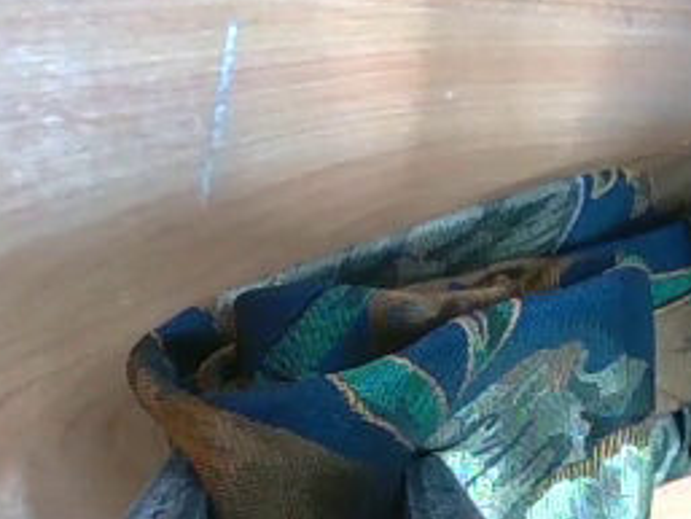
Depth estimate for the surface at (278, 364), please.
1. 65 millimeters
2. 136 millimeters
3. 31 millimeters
2.
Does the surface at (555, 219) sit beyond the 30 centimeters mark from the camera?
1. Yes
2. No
2.
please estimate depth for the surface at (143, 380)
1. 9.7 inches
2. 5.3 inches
2.
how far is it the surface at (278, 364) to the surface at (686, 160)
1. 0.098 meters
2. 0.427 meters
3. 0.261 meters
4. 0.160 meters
1.
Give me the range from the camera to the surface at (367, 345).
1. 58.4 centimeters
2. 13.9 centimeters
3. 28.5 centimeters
2.
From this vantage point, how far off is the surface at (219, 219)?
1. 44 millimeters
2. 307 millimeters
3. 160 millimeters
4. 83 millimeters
3.
